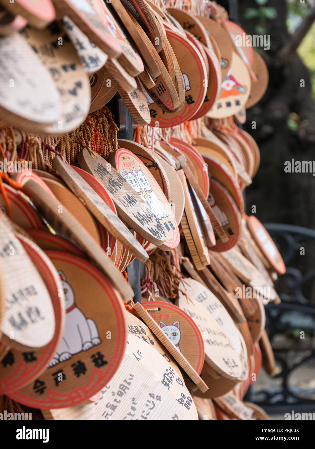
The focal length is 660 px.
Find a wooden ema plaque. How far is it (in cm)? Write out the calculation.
Location: (81, 338)
Opposite edges: (64, 406), (97, 270)
Apparent size = sqrt((97 - 64)^2 + (406 - 270)^2) = 140 px
Real size: about 8.5 cm
Depth = focal length * real size / apparent size = 660 * 8.5 / 140 = 40.1 cm
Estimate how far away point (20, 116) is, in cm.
34.8
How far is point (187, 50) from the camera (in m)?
0.588
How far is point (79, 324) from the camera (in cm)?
40.5
